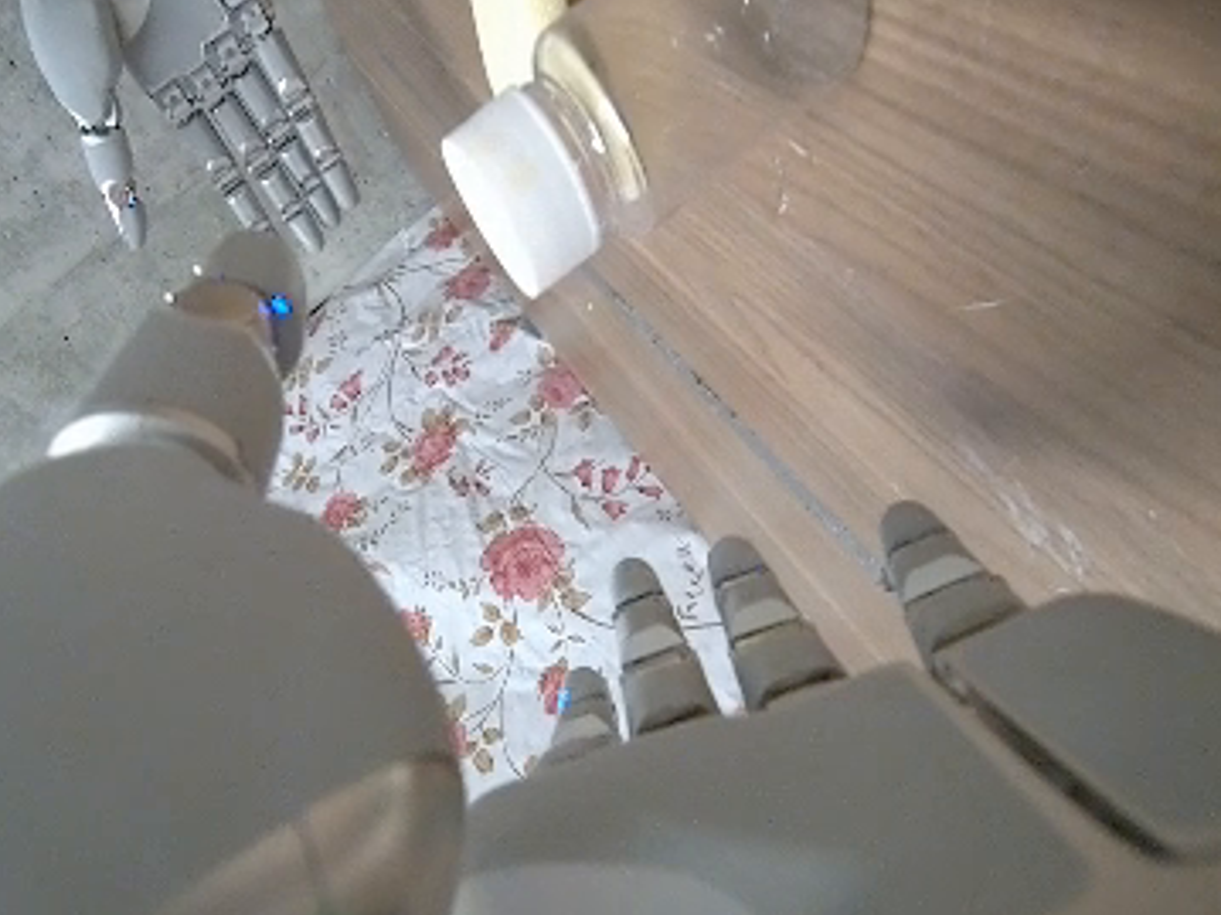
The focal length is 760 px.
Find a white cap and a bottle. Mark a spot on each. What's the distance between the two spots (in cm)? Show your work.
White cap: pixel (505, 151), depth ≈ 15.4 cm
Bottle: pixel (709, 42), depth ≈ 15.2 cm
Offset across the image ≈ 4.6 cm
Depth offset = 15.4 - 15.2 = 0.2 cm
Total distance = √(offset across the image² + depth offset²) = √(4.6² + 0.2²) = 4.6 cm
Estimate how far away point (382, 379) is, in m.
0.913
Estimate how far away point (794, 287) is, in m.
0.252
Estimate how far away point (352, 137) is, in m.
0.971
